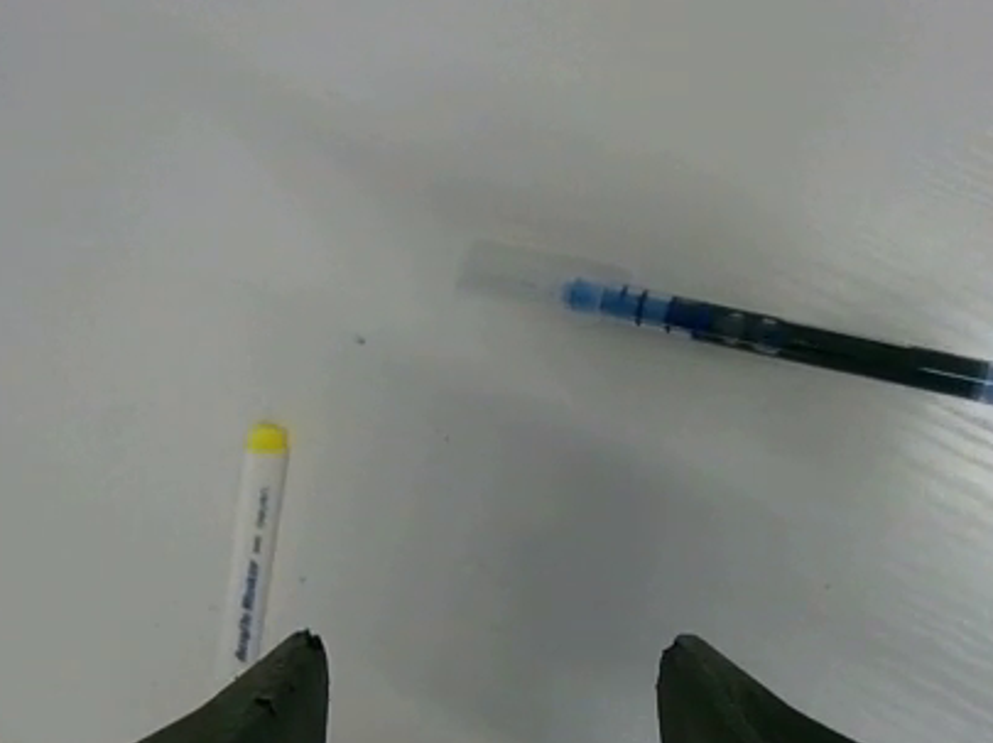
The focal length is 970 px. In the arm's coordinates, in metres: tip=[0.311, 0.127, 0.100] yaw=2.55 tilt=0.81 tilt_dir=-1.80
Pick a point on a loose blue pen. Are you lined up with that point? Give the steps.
Loose blue pen: at (788, 344)
Spot straight below the gripper: (650, 551)
Gap right in the image ~ 0.035 m
Gap up in the image ~ 0.052 m
Image right, in the arm's axes = (cos(yaw), sin(yaw)) = (cos(2.55), sin(2.55)) = (-0.830, 0.558)
Image up, in the arm's axes = (-sin(yaw), cos(yaw)) = (-0.558, -0.830)
Move = gap right * image right + gap up * image up = 0.035 * (-0.830, 0.558) + 0.052 * (-0.558, -0.830) = (-0.058, -0.024) m
Goal = tip + move = (0.311, 0.127) + (-0.058, -0.024) = (0.253, 0.103) m
Distance to move = sqrt((-0.058)**2 + (-0.024)**2) = 0.063 m
Lined up (within 0.02 m)? 0.063 >= 0.02, so no
